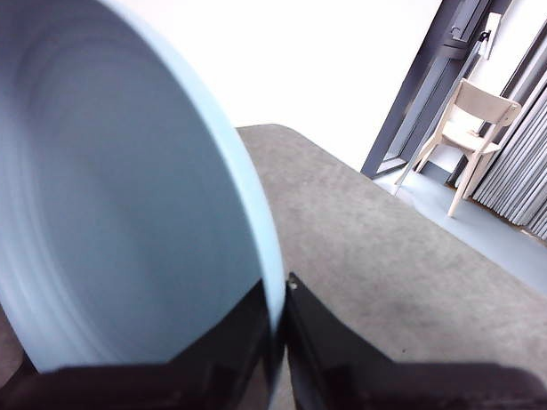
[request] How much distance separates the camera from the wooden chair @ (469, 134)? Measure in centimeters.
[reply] I'd say 282.3 centimeters.
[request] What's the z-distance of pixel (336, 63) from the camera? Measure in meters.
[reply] It's roughly 1.053 meters from the lens.
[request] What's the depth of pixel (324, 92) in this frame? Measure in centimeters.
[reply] Maybe 108.4 centimeters.
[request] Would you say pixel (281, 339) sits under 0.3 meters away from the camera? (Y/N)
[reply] Y
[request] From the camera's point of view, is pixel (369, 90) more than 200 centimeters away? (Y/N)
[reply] N
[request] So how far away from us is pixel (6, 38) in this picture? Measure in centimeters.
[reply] Estimated at 15.7 centimeters.
